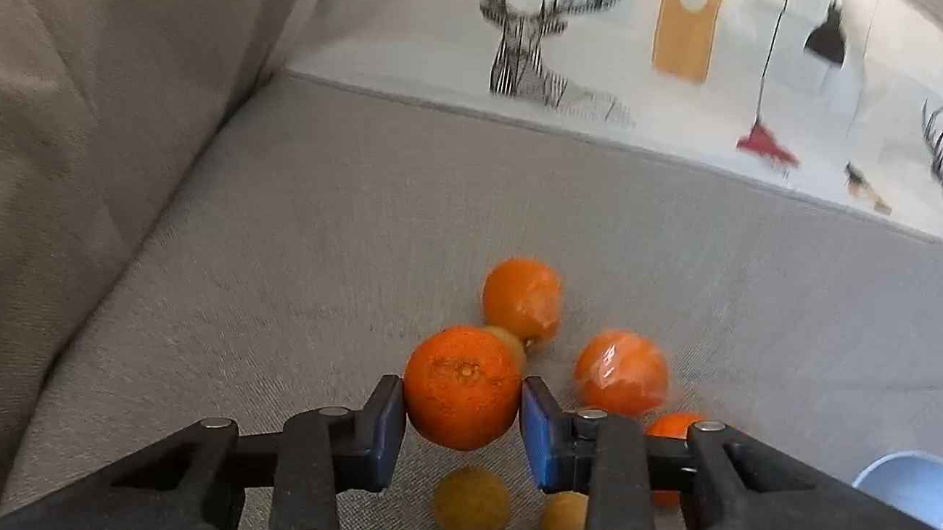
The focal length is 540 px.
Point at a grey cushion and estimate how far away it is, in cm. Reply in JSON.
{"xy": [46, 101], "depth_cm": 11.9}
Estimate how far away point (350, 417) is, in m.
0.11
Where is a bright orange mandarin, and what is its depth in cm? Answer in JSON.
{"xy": [462, 388], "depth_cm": 13.9}
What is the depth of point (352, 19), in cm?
42.6
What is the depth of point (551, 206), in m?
0.32
